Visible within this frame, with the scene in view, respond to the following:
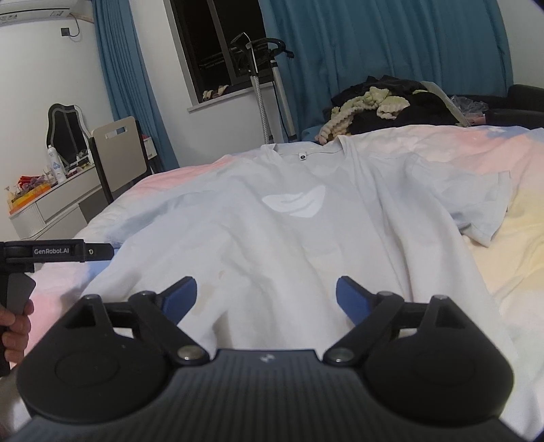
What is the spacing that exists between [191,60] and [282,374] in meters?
2.080

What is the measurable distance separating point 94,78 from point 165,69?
63.9cm

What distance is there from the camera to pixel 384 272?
180 mm

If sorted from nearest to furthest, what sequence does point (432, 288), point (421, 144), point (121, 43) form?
point (432, 288) < point (421, 144) < point (121, 43)

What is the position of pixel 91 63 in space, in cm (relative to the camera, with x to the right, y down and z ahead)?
(-143.7, -128.9, 141.5)

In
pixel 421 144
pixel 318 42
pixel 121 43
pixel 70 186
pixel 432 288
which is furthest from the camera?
pixel 121 43

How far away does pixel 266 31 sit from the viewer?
3.902 feet

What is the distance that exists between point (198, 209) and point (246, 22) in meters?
1.669

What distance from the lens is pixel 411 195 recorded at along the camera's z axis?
0.814 feet

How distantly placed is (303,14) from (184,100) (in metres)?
1.054

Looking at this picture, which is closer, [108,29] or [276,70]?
[276,70]

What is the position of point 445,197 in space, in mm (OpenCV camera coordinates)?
(221, -28, 254)

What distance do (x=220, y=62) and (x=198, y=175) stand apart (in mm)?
1482

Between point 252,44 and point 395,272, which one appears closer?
point 395,272

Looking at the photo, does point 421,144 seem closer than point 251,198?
No

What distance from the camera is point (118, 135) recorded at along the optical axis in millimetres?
1112

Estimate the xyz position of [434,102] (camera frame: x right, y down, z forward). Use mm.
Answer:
(792, -554, 903)

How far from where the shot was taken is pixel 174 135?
1851mm

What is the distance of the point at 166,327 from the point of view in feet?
0.224

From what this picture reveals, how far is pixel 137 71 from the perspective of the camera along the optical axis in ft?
5.042

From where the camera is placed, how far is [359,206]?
274 millimetres

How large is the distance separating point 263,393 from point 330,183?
0.352 m

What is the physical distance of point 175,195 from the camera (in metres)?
0.473
